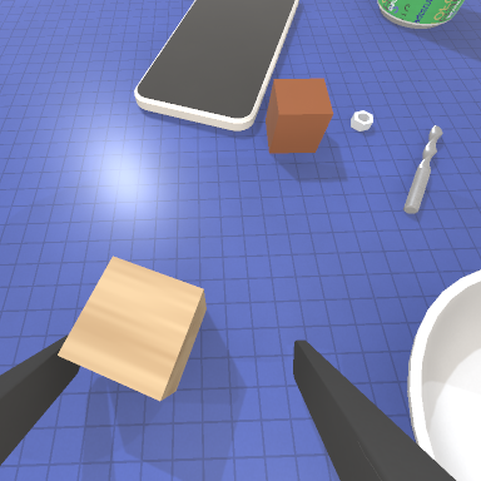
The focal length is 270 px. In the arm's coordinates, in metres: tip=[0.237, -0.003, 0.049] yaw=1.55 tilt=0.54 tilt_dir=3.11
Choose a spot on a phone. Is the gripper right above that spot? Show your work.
Phone: at (218, 62)
Going straight down, the gripper lands at: (188, 355)
Error right in the image ≈ 0.011 m
Error up in the image ≈ 0.163 m
Image right, in the arm's axes = (cos(yaw), sin(yaw)) = (cos(1.55), sin(1.55)) = (0.021, 1.000)
Image up, in the arm's axes = (-sin(yaw), cos(yaw)) = (-1.000, 0.021)
Move = error right × image right + error up × image up = 0.011 × (0.021, 1.000) + 0.163 × (-1.000, 0.021) = (-0.163, 0.014) m
New position = tip + move = (0.237, -0.003) + (-0.163, 0.014) = (0.074, 0.011) m
Distance to move = √((-0.163)² + 0.014²) = 0.164 m
Lined up (within 0.02 m)? 0.164 ≥ 0.02, so no
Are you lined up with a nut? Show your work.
Nut: at (361, 118)
Going straight down, the gripper lands at: (188, 355)
Error right in the image ≈ 0.090 m
Error up in the image ≈ 0.123 m
Image right, in the arm's axes = (cos(yaw), sin(yaw)) = (cos(1.55), sin(1.55)) = (0.021, 1.000)
Image up, in the arm's axes = (-sin(yaw), cos(yaw)) = (-1.000, 0.021)
Move = error right × image right + error up × image up = 0.090 × (0.021, 1.000) + 0.123 × (-1.000, 0.021) = (-0.121, 0.093) m
New position = tip + move = (0.237, -0.003) + (-0.121, 0.093) = (0.116, 0.090) m
Distance to move = √((-0.121)² + 0.093²) = 0.153 m
Lined up (within 0.02 m)? 0.153 ≥ 0.02, so no
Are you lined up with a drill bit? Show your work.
Drill bit: at (422, 173)
Going straight down, the gripper lands at: (188, 355)
Error right in the image ≈ 0.108 m
Error up in the image ≈ 0.082 m
Image right, in the arm's axes = (cos(yaw), sin(yaw)) = (cos(1.55), sin(1.55)) = (0.021, 1.000)
Image up, in the arm's axes = (-sin(yaw), cos(yaw)) = (-1.000, 0.021)
Move = error right × image right + error up × image up = 0.108 × (0.021, 1.000) + 0.082 × (-1.000, 0.021) = (-0.080, 0.110) m
New position = tip + move = (0.237, -0.003) + (-0.080, 0.110) = (0.157, 0.107) m
Distance to move = √((-0.080)² + 0.110²) = 0.136 m
Lined up (within 0.02 m)? 0.136 ≥ 0.02, so no
